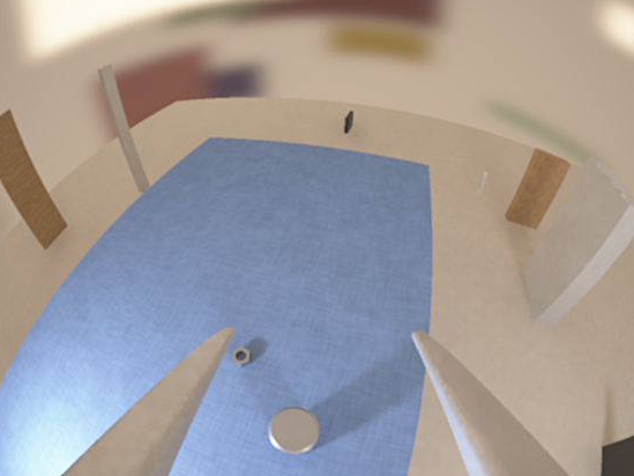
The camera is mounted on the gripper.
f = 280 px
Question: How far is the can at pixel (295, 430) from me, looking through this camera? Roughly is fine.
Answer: 11 inches.

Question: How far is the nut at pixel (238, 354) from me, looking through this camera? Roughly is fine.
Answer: 19 inches.

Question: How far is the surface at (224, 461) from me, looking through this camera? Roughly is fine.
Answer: 13 inches.

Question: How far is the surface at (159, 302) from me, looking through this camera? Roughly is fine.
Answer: 22 inches.

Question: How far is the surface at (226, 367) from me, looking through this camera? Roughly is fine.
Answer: 18 inches.

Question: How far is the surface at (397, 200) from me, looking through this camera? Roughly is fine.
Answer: 32 inches.

